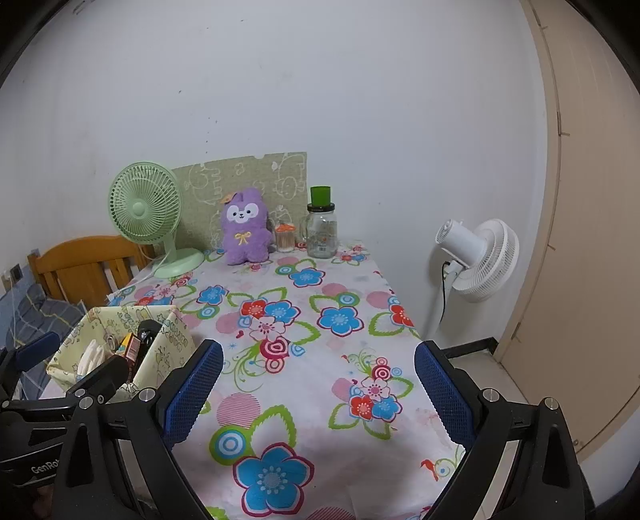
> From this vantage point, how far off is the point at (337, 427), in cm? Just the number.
24.8
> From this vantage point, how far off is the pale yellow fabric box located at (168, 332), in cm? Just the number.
26.7
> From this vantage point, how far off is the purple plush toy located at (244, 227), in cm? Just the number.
63.2
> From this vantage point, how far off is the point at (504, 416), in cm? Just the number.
5.2
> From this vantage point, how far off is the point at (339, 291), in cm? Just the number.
51.6
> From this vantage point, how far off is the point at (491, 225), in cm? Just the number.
64.9
